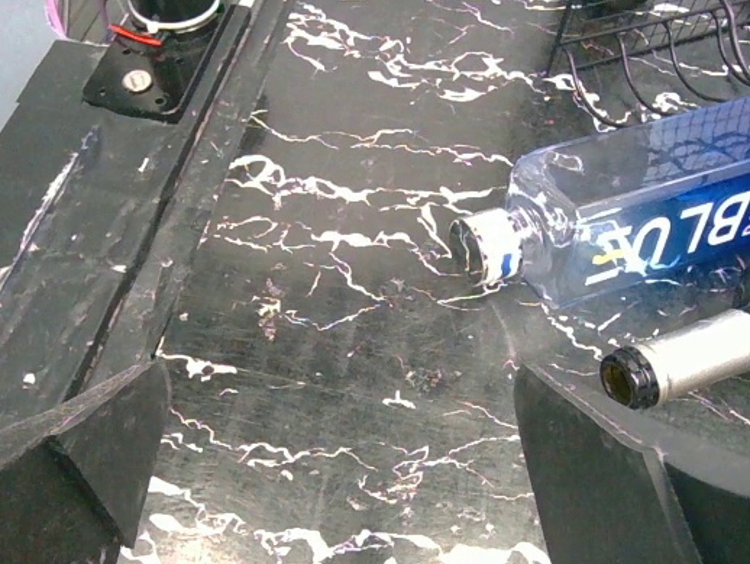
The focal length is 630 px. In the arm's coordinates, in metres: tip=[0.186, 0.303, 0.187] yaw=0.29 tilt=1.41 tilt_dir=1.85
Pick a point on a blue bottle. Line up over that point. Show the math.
Blue bottle: pixel (647, 199)
Where the gripper would land: (327, 518)
Offset right in the image ≈ 0.143 m
Offset up in the image ≈ 0.119 m
Image right, in the arm's axes = (cos(yaw), sin(yaw)) = (cos(0.29), sin(0.29)) = (0.958, 0.286)
Image up, in the arm's axes = (-sin(yaw), cos(yaw)) = (-0.286, 0.958)
Move = offset right × image right + offset up × image up = 0.143 × (0.958, 0.286) + 0.119 × (-0.286, 0.958) = (0.103, 0.155) m
Goal = tip + move = (0.186, 0.303) + (0.103, 0.155) = (0.289, 0.458) m
Length of the move = √(0.103² + 0.155²) = 0.186 m
Lined up before moving (within 0.02 m)? 0.186 ≥ 0.02, so no
